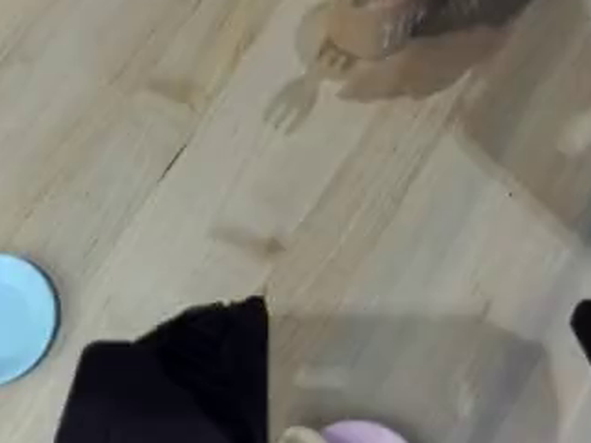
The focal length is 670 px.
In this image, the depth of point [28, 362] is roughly 384 mm.
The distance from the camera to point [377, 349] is 393 mm.
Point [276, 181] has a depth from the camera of 421 mm.
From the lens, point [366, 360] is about 391 mm away.
